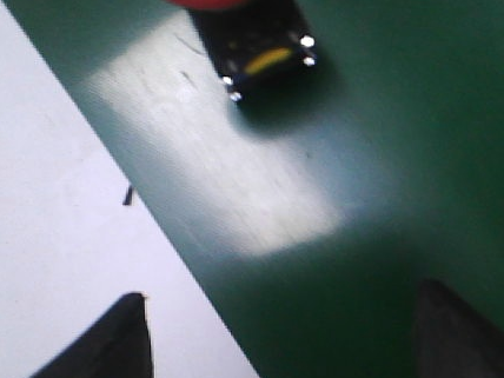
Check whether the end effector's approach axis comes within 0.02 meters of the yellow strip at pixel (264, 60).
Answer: Nope.
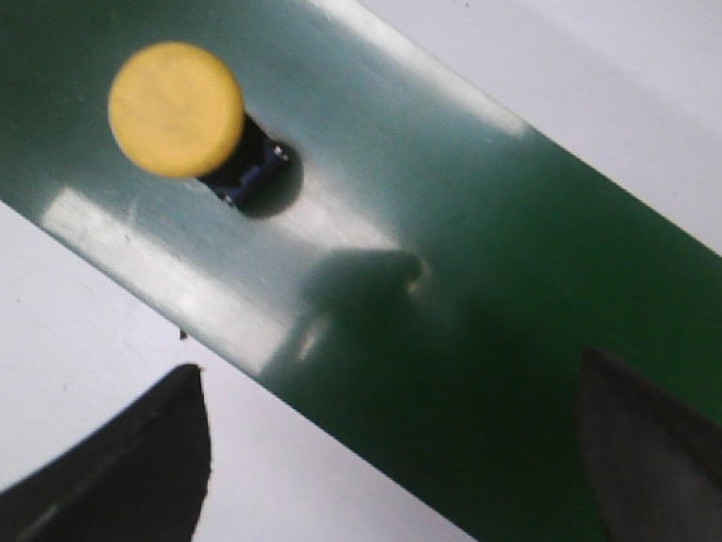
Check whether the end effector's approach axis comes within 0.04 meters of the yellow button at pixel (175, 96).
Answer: Nope.
